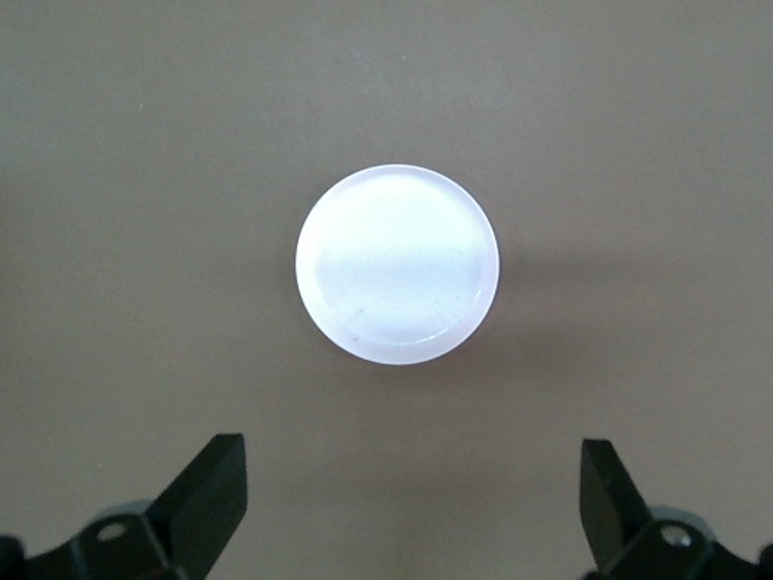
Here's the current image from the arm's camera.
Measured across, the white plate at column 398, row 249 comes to 18.5 centimetres.
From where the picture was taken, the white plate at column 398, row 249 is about 53.3 centimetres away.
